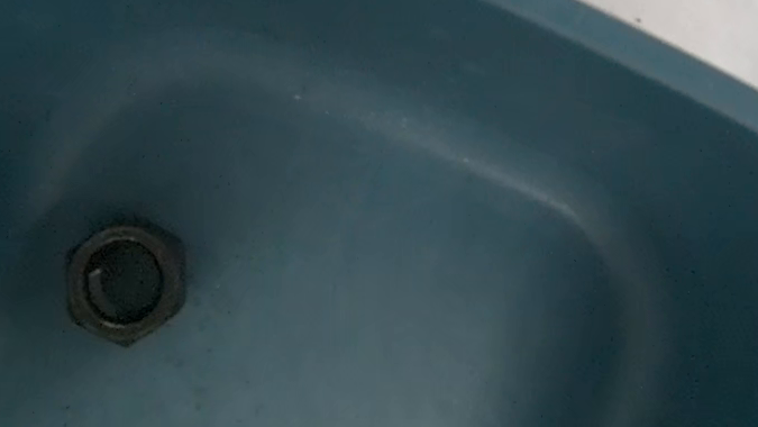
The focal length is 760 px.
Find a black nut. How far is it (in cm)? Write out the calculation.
Position in the image: (124, 266)
Endpoints: (125, 224), (125, 345)
Span in the image = 345 - 224 = 121 px
Physical span ≈ 2.1 cm
Distance from the camera = focal length * physical span / span in the image = 760 * 2.1 / 121 = 13.2 cm
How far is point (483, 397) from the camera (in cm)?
16.4
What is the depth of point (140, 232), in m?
0.142
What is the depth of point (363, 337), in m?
0.159
